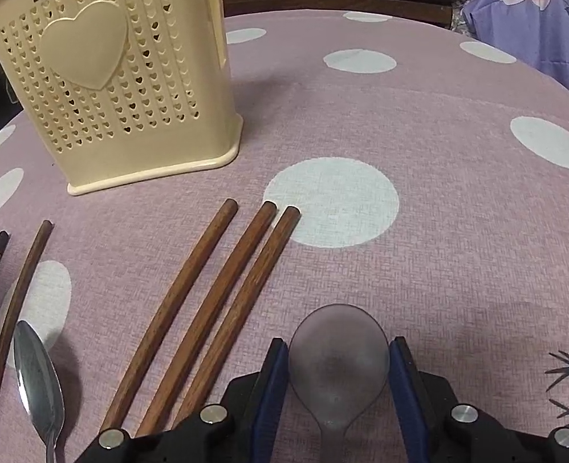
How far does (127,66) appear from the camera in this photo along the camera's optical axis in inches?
6.25

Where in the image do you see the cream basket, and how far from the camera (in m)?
[109, 80], 0.162 m

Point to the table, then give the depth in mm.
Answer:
(451,210), 166 mm

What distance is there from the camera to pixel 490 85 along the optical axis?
0.26 meters

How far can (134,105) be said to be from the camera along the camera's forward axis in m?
0.18

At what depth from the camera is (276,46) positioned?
361 millimetres

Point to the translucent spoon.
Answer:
[337, 367]

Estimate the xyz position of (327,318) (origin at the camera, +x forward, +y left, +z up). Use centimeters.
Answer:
(13.0, -1.6, -3.3)

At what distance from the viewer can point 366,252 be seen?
15.5 centimetres

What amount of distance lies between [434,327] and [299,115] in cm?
17.6

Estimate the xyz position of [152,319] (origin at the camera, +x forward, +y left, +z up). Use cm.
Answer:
(13.9, 5.7, -3.6)

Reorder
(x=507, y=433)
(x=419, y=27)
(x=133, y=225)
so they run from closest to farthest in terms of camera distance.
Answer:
(x=507, y=433), (x=133, y=225), (x=419, y=27)

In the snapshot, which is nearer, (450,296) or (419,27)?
(450,296)

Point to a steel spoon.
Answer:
(36, 377)

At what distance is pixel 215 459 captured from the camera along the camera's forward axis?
6.5 centimetres

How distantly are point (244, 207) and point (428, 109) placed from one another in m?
0.16

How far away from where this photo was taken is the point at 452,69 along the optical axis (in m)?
0.29

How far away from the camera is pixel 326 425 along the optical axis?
10.6 cm

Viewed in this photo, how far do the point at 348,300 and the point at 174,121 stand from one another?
0.450 ft

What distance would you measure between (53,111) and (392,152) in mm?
213

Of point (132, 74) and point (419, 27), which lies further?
point (419, 27)
